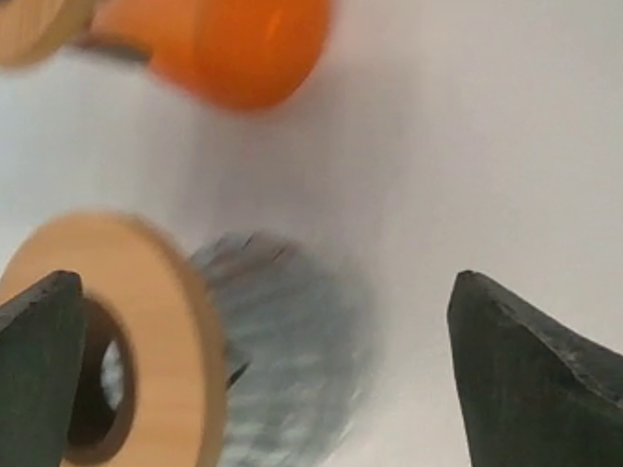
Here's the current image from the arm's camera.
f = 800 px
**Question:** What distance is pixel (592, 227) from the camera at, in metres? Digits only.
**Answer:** 0.286

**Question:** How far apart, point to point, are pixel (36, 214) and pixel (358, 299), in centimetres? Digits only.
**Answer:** 22.8

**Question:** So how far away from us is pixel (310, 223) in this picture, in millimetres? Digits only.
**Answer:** 355

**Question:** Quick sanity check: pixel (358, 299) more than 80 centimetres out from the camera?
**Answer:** no

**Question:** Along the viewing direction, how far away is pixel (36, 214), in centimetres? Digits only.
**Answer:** 47.0

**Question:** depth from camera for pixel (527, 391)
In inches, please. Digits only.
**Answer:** 4.2

